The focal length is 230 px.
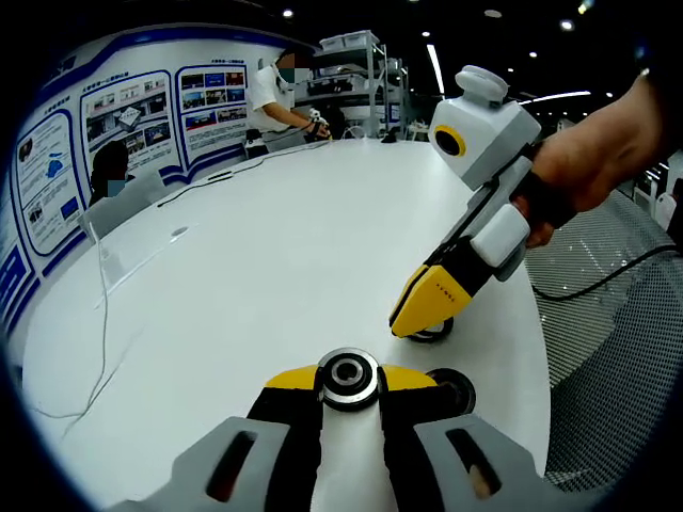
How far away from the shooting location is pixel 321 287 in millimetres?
229

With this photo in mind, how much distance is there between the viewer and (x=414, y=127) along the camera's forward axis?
451.4cm

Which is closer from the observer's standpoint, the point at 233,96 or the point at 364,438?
the point at 364,438

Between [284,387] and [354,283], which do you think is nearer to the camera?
[284,387]

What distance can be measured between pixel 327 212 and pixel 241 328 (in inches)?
9.81

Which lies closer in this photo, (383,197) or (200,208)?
(383,197)

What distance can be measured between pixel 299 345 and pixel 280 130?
1583 millimetres

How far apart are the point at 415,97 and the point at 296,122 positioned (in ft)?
16.80

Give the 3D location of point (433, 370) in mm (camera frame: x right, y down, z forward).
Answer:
(58, 72, 130)

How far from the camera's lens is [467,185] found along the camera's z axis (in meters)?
0.16

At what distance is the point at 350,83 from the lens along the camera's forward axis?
1894mm

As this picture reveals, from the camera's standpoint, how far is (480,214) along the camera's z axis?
4.27 inches

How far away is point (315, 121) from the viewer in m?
1.27

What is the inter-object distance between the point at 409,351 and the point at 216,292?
21.3 cm

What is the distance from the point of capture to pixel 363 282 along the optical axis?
0.758ft

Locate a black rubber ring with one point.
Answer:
(437, 335)

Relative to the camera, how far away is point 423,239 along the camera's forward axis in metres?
0.29

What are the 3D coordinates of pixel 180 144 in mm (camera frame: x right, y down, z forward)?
(-1609, -1138, 1528)
